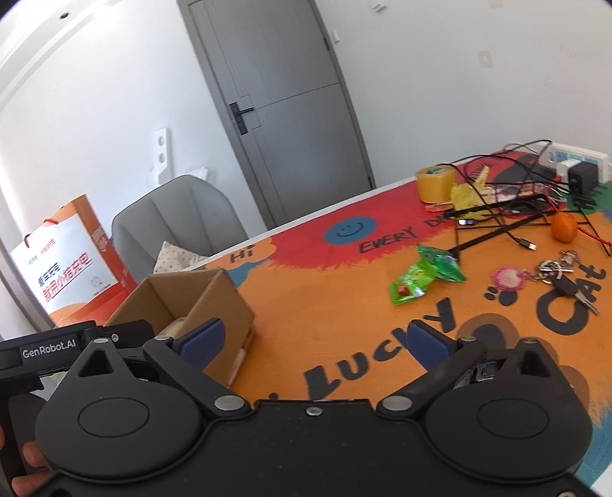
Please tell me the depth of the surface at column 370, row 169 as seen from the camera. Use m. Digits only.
2.07
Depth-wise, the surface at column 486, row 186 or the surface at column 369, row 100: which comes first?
surface at column 486, row 186
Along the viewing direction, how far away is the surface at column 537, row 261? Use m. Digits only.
0.28
